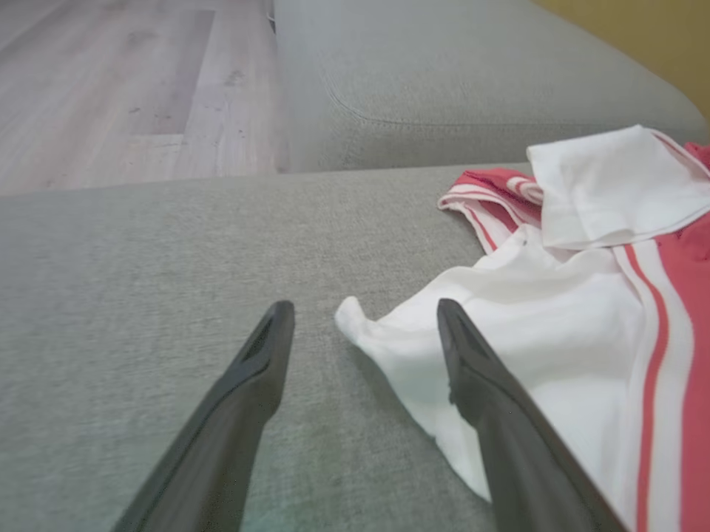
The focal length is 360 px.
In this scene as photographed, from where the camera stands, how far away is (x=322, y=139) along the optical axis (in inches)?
16.25

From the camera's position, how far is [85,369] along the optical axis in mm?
121

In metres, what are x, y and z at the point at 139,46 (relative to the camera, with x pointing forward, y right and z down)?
(1.337, -0.789, -0.804)

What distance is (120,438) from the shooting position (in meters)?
0.105

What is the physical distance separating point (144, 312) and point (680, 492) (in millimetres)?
186

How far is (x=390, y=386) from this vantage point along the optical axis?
121mm

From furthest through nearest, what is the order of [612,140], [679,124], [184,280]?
1. [679,124]
2. [612,140]
3. [184,280]

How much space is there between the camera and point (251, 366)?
78 mm

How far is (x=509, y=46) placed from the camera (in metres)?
0.472

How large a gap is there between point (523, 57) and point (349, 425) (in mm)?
515

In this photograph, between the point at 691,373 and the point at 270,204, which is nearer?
the point at 691,373

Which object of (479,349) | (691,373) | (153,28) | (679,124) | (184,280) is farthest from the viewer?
(153,28)

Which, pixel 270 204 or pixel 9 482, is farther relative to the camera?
pixel 270 204

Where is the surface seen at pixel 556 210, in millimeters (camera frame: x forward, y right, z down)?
(159, 90, -25)

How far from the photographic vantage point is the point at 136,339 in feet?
0.428

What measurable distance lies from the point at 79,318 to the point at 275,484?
0.100 metres

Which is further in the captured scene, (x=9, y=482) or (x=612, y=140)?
(x=612, y=140)

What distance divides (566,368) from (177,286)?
15.1 centimetres

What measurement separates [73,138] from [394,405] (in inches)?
44.01

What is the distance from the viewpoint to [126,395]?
0.378ft

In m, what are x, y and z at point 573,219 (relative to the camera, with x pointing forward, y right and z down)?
(0.158, 0.097, -0.021)

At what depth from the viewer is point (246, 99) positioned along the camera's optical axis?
110.8 cm

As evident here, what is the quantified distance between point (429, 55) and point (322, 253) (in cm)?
37.5
